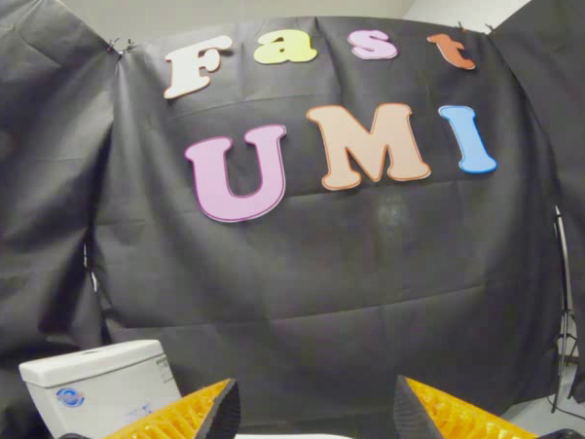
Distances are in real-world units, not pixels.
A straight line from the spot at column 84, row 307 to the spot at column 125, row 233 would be 28 cm long.
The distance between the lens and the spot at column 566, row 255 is 83 cm.
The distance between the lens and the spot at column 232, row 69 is 98 cm.
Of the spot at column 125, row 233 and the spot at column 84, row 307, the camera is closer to the spot at column 84, row 307.
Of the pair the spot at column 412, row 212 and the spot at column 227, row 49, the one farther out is the spot at column 227, row 49.
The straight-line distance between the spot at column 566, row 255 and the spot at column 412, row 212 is 66 cm.
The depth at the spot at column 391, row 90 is 95 cm.
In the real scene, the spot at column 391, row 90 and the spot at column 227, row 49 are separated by 61 cm, point to point.
